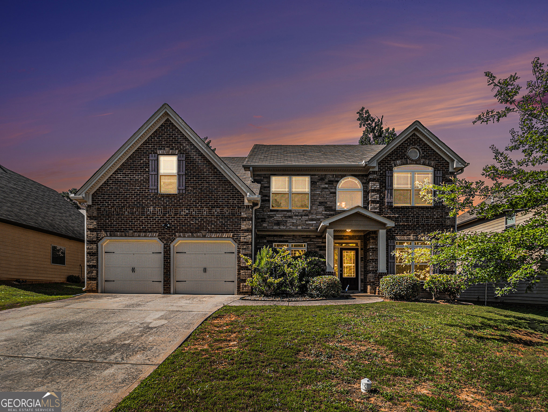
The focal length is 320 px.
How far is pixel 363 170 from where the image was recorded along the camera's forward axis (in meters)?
16.3

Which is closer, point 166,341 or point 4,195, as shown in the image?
point 166,341

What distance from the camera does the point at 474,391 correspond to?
19.8 ft

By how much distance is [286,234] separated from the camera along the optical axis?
16359 millimetres

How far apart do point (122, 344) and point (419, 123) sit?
49.7ft

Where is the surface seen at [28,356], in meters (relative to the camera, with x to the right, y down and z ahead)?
(-5.14, 3.16, 6.82)

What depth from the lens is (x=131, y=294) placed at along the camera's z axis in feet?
45.8

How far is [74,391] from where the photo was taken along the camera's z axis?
5.52 metres

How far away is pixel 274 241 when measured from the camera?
16.4m

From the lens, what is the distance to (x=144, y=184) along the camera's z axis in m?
14.5

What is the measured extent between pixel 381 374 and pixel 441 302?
355 inches

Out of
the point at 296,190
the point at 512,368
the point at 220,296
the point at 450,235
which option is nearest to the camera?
the point at 512,368

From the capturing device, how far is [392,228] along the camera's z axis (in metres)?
15.8

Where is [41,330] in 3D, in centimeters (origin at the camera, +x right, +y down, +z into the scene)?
(-597, 320, 833)

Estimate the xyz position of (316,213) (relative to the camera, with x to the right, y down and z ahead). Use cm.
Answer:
(211, 40, 1630)

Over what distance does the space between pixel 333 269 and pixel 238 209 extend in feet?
16.5

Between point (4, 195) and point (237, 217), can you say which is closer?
point (237, 217)

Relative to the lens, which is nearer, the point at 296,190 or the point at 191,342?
the point at 191,342

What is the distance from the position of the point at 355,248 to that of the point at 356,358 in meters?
10.3

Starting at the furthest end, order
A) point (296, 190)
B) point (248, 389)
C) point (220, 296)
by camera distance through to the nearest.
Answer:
point (296, 190), point (220, 296), point (248, 389)

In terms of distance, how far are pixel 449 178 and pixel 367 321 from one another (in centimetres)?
984

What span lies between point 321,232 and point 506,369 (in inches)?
383

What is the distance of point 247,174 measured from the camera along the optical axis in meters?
18.0
